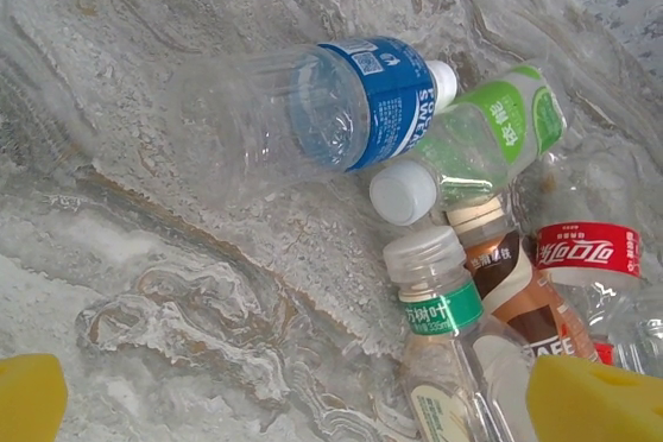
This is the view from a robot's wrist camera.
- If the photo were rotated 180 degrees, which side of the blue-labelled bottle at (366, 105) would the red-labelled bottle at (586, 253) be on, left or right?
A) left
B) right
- A
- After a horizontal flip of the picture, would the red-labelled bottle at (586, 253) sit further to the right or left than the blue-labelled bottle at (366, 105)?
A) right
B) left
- B
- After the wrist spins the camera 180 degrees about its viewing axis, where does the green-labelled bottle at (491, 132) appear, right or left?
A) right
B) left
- B
